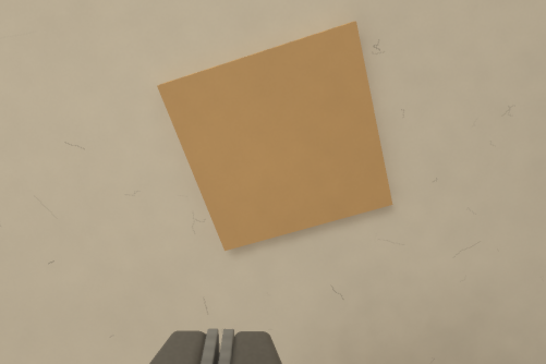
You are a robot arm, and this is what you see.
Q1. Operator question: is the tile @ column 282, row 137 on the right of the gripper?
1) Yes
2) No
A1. 1

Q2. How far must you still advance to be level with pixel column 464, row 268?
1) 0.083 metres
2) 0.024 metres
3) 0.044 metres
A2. 1

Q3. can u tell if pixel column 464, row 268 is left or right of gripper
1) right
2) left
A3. 1

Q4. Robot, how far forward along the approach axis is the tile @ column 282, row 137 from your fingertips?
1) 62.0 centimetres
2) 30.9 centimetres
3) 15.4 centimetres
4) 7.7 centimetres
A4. 4

